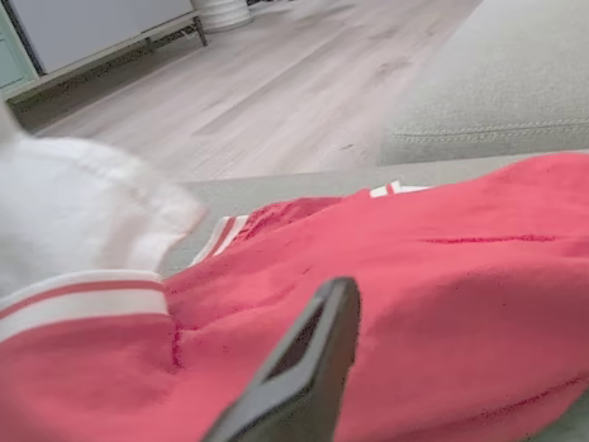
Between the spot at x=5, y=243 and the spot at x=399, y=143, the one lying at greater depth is the spot at x=399, y=143.
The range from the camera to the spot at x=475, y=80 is 24.0 in.
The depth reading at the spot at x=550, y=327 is 6.7 in.
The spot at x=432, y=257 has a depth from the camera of 7.7 in.
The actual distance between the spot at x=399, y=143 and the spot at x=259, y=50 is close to 93.4 in.
